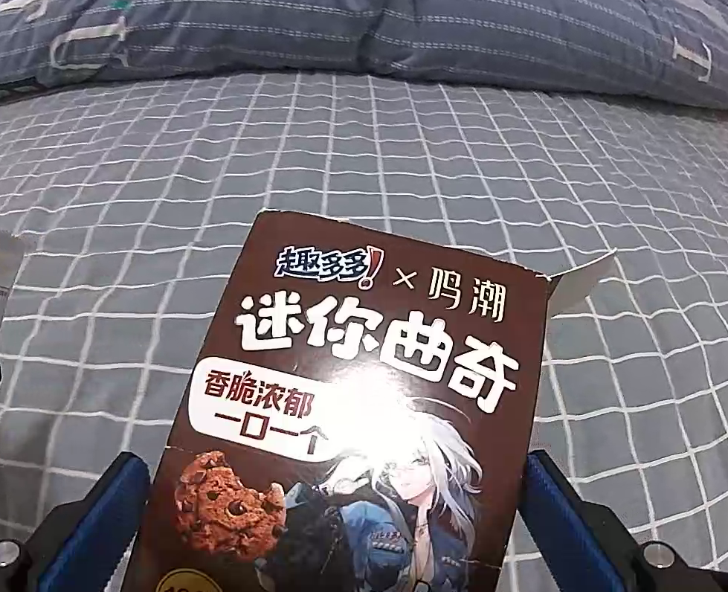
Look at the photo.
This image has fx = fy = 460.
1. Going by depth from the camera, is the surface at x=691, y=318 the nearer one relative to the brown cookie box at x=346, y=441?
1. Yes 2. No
2
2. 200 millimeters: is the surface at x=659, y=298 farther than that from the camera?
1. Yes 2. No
1
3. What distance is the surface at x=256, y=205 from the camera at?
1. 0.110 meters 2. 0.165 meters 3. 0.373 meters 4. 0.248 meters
3
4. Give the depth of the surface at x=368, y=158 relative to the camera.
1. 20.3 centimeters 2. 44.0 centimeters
2
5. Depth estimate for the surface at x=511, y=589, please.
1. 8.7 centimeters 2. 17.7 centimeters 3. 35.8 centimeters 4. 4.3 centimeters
2
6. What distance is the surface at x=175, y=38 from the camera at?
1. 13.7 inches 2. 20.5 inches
2
